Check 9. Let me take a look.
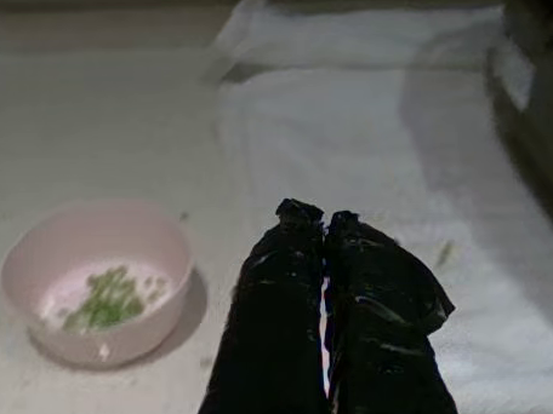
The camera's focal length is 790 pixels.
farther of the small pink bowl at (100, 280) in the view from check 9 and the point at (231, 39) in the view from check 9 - The point at (231, 39) in the view from check 9
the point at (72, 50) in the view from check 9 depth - 79.4 cm
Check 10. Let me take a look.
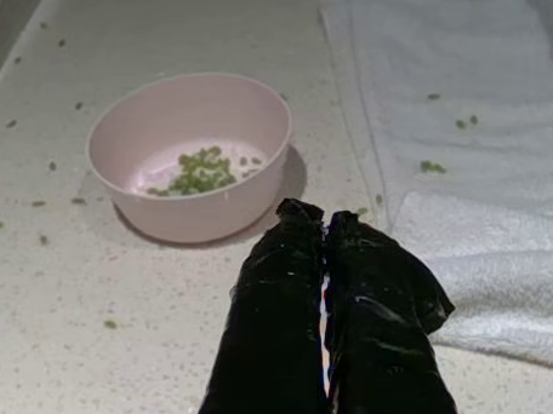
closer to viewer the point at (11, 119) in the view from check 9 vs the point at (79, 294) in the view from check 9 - The point at (79, 294) in the view from check 9
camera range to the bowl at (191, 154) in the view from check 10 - 51.3 cm
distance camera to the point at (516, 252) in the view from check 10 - 38.7 cm
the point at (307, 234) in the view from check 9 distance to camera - 13.3 cm
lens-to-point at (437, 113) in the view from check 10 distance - 52.8 cm
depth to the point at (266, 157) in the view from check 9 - 63.6 cm
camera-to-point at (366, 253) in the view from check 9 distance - 12.3 cm
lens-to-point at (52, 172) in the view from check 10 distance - 52.1 cm
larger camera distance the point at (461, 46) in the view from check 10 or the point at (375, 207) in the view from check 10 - The point at (461, 46) in the view from check 10
